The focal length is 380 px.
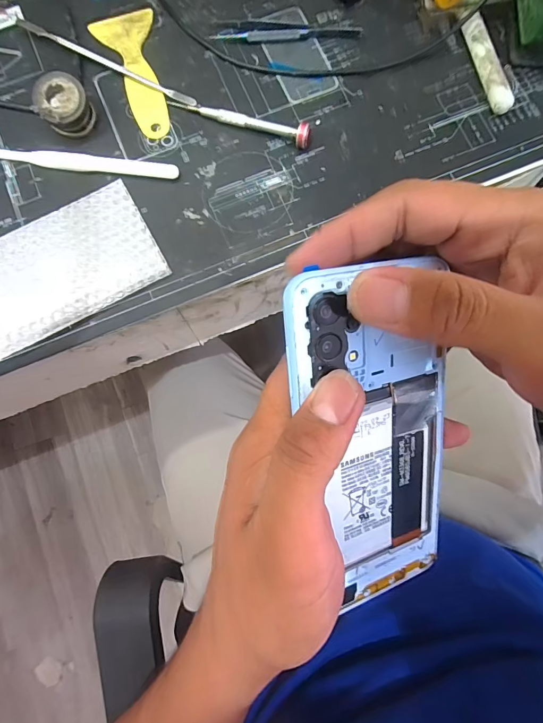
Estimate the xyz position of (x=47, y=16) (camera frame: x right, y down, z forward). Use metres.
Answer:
(-0.196, -0.302, 0.330)

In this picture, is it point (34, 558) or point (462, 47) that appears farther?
point (34, 558)

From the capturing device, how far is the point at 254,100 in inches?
12.55

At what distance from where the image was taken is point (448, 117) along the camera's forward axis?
1.038 ft

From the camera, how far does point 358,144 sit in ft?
1.024

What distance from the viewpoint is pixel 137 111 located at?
315mm

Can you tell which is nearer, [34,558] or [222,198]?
[222,198]

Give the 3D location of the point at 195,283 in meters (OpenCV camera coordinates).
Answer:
(-0.059, -0.061, 0.291)

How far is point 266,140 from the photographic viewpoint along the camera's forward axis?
1.020ft

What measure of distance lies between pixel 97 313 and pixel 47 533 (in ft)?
3.319

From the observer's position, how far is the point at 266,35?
32.5cm

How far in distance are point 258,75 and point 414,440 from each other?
1.077 feet

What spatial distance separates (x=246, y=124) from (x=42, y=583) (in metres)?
1.211

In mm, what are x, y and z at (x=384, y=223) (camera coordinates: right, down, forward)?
(42, -51, 139)

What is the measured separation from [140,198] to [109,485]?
93.3cm

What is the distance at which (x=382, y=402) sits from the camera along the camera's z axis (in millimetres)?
161

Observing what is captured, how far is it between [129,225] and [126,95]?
12.0cm

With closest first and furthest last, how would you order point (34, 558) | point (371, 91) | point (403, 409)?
point (403, 409), point (371, 91), point (34, 558)

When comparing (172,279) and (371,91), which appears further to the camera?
(371,91)

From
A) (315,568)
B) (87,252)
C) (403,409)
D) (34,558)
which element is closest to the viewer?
(315,568)

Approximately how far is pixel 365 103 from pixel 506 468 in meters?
0.386

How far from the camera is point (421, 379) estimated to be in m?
0.167

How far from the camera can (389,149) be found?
1.025 feet
